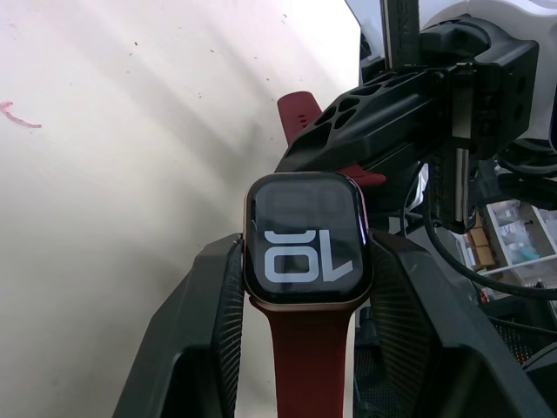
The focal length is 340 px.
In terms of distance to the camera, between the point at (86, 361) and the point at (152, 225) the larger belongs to the point at (152, 225).
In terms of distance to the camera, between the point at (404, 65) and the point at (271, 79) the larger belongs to the point at (271, 79).
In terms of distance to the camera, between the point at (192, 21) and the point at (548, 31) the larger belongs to the point at (192, 21).
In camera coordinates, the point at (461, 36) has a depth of 12.2 centimeters.
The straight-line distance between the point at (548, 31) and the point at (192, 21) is 18.2 centimeters.
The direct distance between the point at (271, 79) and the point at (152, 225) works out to 16.5 centimeters.
